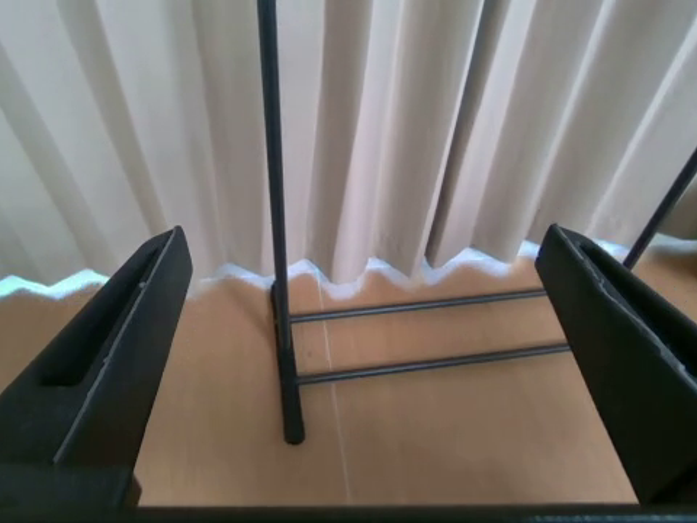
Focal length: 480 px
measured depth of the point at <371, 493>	87.9 centimeters.
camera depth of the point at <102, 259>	112.8 centimeters.
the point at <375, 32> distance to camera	79.1 centimeters.
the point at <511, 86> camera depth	94.5 centimeters.
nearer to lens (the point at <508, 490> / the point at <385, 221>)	The point at <508, 490>.
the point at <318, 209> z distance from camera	108.4 centimeters.
